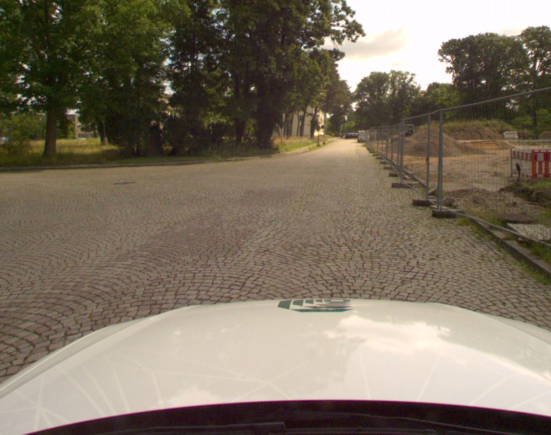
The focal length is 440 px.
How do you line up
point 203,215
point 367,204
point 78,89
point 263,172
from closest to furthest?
point 203,215 < point 367,204 < point 263,172 < point 78,89

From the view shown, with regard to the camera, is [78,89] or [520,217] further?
[78,89]

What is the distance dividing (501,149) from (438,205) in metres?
37.9

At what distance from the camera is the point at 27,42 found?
26.9m

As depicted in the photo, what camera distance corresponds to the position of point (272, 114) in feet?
120

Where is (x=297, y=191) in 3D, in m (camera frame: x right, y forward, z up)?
(0.59, 11.53, 0.69)

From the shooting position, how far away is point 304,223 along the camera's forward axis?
7620 millimetres

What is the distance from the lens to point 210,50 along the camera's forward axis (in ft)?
106

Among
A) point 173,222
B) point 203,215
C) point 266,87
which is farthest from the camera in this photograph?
point 266,87

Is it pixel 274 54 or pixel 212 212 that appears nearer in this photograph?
pixel 212 212

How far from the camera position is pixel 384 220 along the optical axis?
25.2 feet

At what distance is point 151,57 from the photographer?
89.5ft

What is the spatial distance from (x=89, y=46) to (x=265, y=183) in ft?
71.3

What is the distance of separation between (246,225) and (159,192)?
19.5ft

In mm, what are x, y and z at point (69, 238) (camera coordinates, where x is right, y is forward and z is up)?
(-3108, 7176, -271)

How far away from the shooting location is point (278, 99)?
3714 centimetres

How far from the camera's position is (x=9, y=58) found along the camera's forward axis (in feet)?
79.2

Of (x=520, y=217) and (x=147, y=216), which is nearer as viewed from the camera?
(x=520, y=217)

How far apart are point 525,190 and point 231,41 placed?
944 inches

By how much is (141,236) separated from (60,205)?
16.2 feet

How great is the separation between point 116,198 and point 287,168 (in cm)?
913

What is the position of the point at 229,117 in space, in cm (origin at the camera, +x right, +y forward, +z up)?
(-357, 3454, 782)

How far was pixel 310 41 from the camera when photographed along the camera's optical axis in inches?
1374
